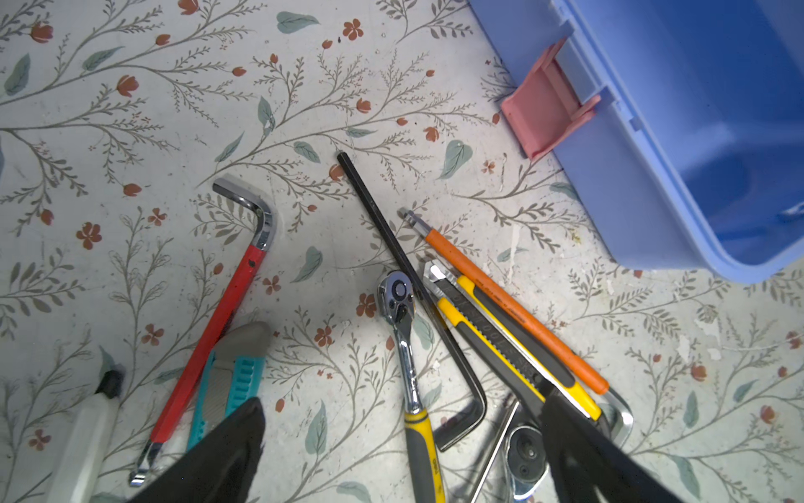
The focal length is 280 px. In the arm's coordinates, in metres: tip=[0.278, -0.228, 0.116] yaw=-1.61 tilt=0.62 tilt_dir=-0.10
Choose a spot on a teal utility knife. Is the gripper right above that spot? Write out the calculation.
Teal utility knife: at (230, 382)
Going straight down, the gripper lands at: (393, 354)
Error right in the image ≈ -0.103 m
Error up in the image ≈ -0.013 m
Image right, in the arm's axes = (cos(yaw), sin(yaw)) = (cos(-1.61), sin(-1.61)) = (-0.039, -0.999)
Image up, in the arm's axes = (-sin(yaw), cos(yaw)) = (0.999, -0.039)
Move = error right × image right + error up × image up = -0.103 × (-0.039, -0.999) + (-0.013) × (0.999, -0.039) = (-0.009, 0.103) m
New position = tip + move = (0.278, -0.228) + (-0.009, 0.103) = (0.269, -0.125) m
Distance to move = √((-0.009)² + 0.103²) = 0.103 m
Lined up (within 0.02 m)? 0.103 ≥ 0.02, so no
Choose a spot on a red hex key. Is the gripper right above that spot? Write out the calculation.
Red hex key: at (218, 313)
Going straight down, the gripper lands at: (393, 354)
Error right in the image ≈ -0.116 m
Error up in the image ≈ 0.026 m
Image right, in the arm's axes = (cos(yaw), sin(yaw)) = (cos(-1.61), sin(-1.61)) = (-0.039, -0.999)
Image up, in the arm's axes = (-sin(yaw), cos(yaw)) = (0.999, -0.039)
Move = error right × image right + error up × image up = -0.116 × (-0.039, -0.999) + 0.026 × (0.999, -0.039) = (0.030, 0.115) m
New position = tip + move = (0.278, -0.228) + (0.030, 0.115) = (0.308, -0.113) m
Distance to move = √(0.030² + 0.115²) = 0.119 m
Lined up (within 0.02 m)? 0.119 ≥ 0.02, so no
